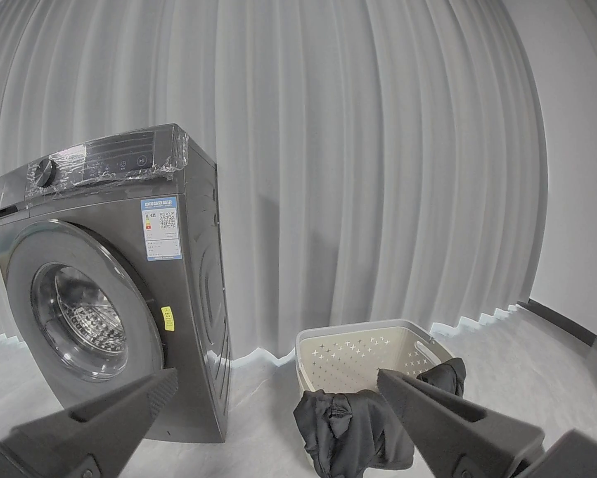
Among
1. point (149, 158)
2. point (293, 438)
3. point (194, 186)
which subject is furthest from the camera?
point (293, 438)

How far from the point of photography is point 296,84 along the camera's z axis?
28.92 inches

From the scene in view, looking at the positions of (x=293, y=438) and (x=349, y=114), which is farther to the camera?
(x=349, y=114)

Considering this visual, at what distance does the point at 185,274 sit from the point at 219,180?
1.470ft

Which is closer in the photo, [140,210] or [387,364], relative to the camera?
[140,210]

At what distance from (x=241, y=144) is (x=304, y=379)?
770 millimetres

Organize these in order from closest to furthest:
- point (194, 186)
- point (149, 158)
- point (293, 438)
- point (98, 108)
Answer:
point (149, 158) → point (194, 186) → point (293, 438) → point (98, 108)

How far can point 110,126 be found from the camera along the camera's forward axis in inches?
25.91

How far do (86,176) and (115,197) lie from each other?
78mm

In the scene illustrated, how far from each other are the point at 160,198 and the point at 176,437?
2.236 ft

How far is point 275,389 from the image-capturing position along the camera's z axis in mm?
728

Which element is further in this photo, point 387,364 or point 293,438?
point 387,364

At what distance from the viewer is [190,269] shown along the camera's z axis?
0.372 metres

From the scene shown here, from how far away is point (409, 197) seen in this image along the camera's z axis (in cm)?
91.3

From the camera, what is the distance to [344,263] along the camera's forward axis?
2.827 feet

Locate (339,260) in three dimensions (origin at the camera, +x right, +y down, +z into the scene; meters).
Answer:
(0.165, 0.085, 0.850)

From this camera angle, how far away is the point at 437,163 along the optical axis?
918 millimetres

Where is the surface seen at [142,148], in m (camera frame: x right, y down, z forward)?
(-0.262, -0.165, 0.302)

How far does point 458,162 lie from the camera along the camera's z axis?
2.947 ft

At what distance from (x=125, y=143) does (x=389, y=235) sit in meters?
0.909

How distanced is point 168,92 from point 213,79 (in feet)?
0.578

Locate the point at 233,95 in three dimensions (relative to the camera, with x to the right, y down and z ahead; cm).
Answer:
(-22.2, -53.3, 69.2)

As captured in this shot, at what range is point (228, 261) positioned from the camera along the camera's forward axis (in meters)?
0.778
